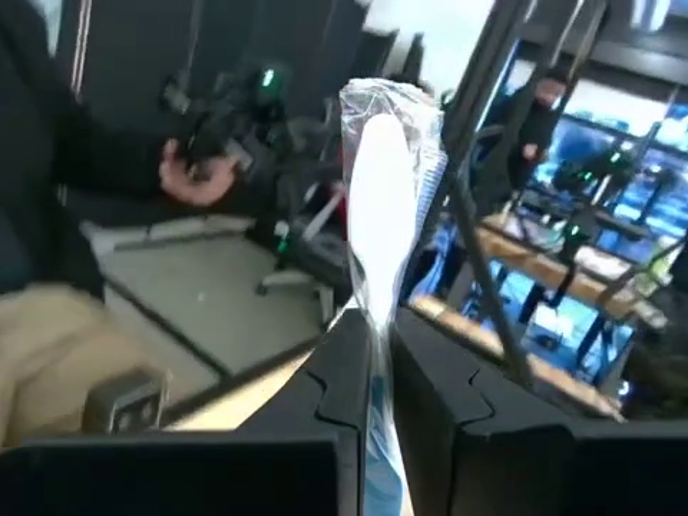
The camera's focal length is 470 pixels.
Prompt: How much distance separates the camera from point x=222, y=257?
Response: 2.73 m

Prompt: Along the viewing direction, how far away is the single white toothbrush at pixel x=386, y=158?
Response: 0.11 m

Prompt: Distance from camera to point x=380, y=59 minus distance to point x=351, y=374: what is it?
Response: 3.46 m

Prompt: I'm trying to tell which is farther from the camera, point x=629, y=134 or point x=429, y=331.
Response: point x=629, y=134

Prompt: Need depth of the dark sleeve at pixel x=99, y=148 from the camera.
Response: 0.59 m

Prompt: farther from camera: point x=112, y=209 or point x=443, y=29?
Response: point x=443, y=29

